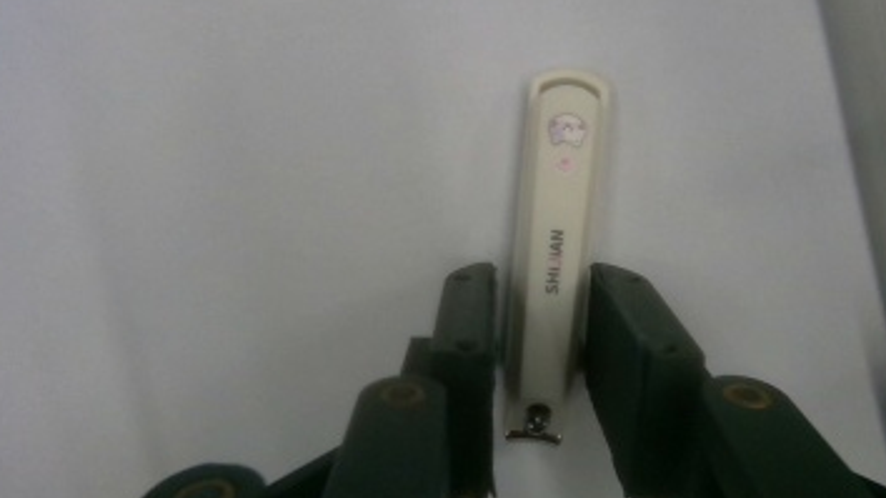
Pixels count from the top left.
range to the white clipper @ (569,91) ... 10.3 centimeters
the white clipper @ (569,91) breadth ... 1.2 centimeters
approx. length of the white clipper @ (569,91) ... 6.9 centimeters
